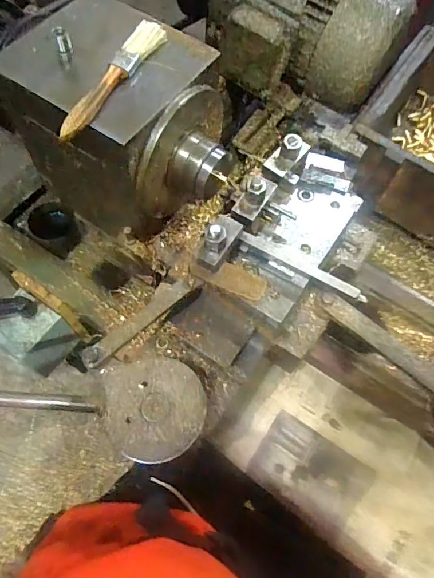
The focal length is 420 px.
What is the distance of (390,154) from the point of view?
1.948 feet

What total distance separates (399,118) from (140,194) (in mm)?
568

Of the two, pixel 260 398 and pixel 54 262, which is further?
pixel 54 262

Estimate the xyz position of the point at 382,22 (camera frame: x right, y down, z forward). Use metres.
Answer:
(0.217, -0.350, 0.552)

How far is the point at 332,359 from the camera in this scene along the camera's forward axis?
0.475m

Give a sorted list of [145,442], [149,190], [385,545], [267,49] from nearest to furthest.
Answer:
[145,442] < [149,190] < [385,545] < [267,49]

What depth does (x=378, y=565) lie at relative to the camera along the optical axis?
0.494 m

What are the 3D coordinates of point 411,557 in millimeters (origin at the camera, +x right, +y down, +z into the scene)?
(226, 311, 489)

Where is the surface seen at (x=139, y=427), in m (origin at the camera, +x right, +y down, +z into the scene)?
(-0.073, 0.131, 0.398)

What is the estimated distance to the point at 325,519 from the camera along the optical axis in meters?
0.515

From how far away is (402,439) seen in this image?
0.520 m

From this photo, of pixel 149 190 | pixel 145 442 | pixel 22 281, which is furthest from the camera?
pixel 22 281

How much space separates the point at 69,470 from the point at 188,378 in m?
0.956

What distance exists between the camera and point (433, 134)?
734mm

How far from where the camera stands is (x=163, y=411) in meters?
0.404

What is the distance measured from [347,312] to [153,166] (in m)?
0.260

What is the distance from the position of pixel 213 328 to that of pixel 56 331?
345 millimetres

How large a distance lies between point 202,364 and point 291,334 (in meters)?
0.103

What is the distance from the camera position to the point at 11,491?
1170 mm

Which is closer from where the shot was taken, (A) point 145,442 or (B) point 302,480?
(A) point 145,442

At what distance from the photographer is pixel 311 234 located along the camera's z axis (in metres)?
0.463

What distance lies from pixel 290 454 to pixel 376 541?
0.442ft

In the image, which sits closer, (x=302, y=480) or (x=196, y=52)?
(x=196, y=52)
